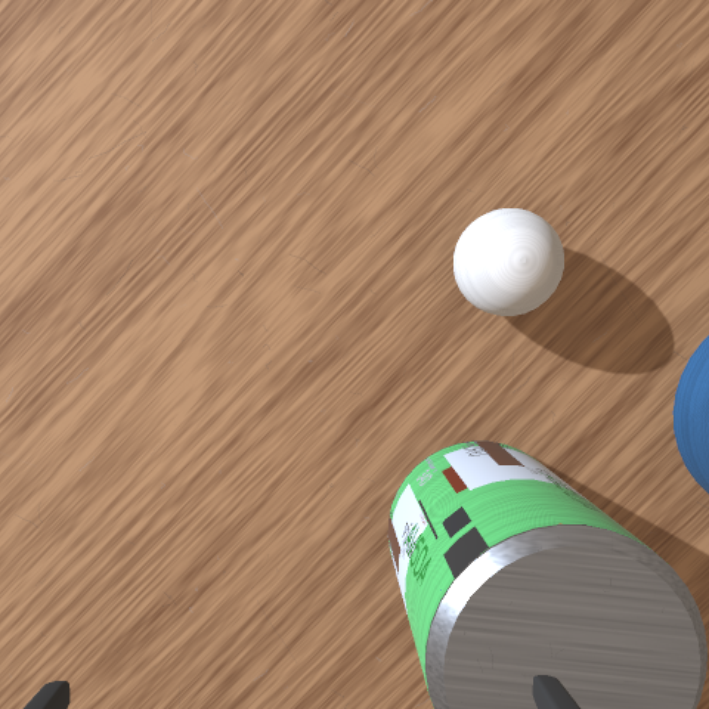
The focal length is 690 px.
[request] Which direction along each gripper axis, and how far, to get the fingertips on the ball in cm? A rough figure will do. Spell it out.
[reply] right by seven centimetres / up by eight centimetres / forward by thirteen centimetres
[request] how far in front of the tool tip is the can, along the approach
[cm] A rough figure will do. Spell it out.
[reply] six centimetres
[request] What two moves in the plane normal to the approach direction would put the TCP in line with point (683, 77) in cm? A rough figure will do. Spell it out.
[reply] right by fourteen centimetres / up by fifteen centimetres
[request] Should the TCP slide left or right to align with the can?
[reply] right
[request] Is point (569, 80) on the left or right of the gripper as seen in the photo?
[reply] right
